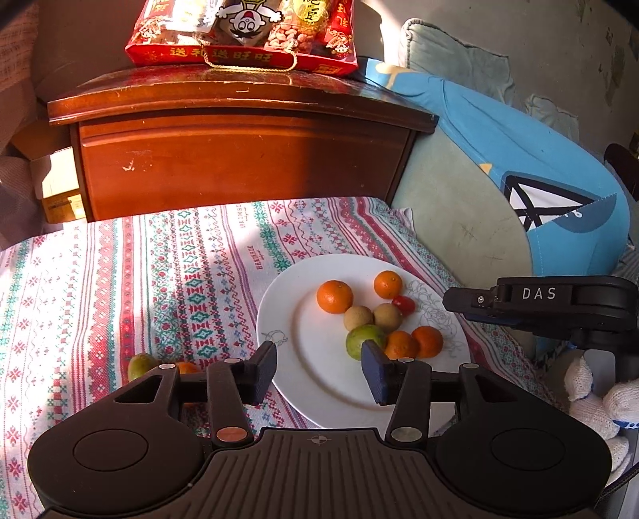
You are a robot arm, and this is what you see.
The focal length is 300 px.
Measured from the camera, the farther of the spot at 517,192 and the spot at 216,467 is the spot at 517,192.
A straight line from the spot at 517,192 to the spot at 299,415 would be 0.312 metres long.
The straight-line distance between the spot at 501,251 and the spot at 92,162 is 0.487 metres.
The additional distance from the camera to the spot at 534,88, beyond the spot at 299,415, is 0.488 metres.
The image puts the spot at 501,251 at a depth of 0.304 metres.
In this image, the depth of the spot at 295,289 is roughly 0.281 metres.
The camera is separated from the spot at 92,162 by 0.248 metres.
